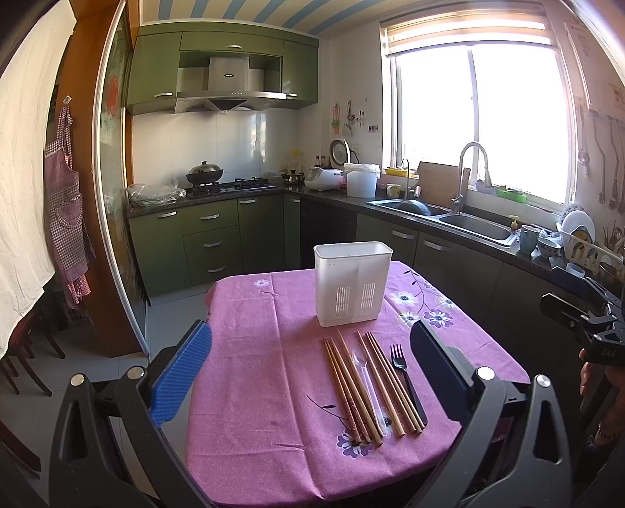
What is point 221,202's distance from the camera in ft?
5.576

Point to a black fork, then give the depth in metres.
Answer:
(404, 374), 0.343 metres

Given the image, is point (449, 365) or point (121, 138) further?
point (121, 138)

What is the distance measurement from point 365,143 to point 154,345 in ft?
7.089

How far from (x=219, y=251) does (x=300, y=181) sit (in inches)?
38.55

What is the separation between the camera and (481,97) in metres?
0.969

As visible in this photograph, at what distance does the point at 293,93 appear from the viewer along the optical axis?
1.836m

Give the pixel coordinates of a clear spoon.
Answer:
[363, 374]

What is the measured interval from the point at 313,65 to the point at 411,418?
8.551ft

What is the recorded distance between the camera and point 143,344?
3.680 ft

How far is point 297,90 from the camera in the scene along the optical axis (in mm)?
1840

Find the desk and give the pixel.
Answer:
[241, 351]

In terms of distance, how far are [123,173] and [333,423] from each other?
6.552ft

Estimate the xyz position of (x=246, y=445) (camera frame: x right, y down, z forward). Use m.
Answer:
(-0.083, 0.245, 0.231)

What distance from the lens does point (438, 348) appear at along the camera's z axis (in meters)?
0.083

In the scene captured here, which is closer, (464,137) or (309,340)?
(309,340)

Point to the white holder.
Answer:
[352, 283]

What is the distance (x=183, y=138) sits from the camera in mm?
1791

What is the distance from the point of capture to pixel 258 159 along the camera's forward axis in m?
2.277

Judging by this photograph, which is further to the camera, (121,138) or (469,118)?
(121,138)

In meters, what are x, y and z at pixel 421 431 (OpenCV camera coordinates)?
(0.151, 0.240, 0.236)
